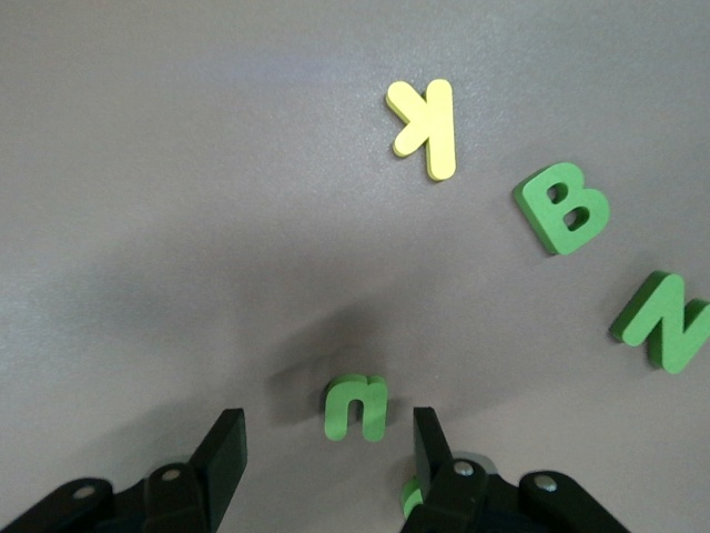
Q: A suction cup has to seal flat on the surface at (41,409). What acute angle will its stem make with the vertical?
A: 0 degrees
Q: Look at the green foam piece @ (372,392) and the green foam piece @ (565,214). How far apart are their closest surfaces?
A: 77mm
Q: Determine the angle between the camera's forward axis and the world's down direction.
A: 9 degrees
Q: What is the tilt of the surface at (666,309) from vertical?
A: 88 degrees
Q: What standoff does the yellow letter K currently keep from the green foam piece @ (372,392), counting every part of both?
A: 75mm
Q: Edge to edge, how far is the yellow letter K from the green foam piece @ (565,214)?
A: 23mm
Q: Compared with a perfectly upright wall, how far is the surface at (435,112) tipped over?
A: 89 degrees
